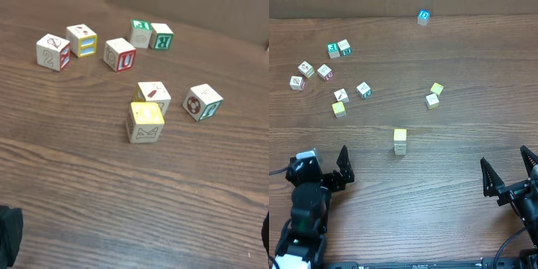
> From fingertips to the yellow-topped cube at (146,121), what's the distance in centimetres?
The yellow-topped cube at (146,121) is 14.8 cm away.
